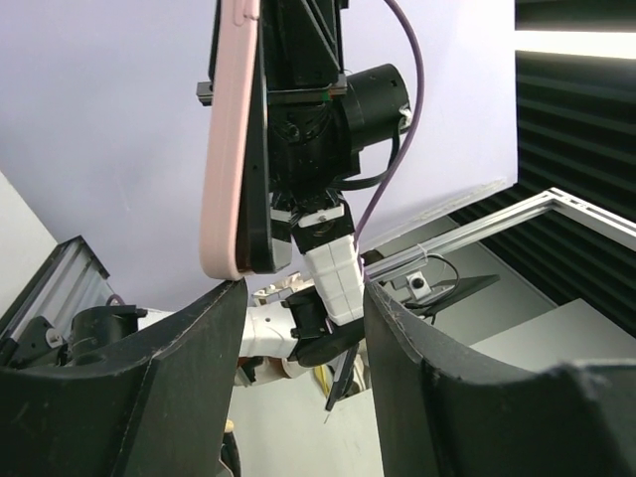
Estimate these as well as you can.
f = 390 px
distance from camera to point (150, 209) in centimeters? Digits only.

70.2

distance from camera to point (591, 240) in centimeters? Digits only.

239.1

distance from camera to point (475, 16) in centimeters? Digits only.

72.1

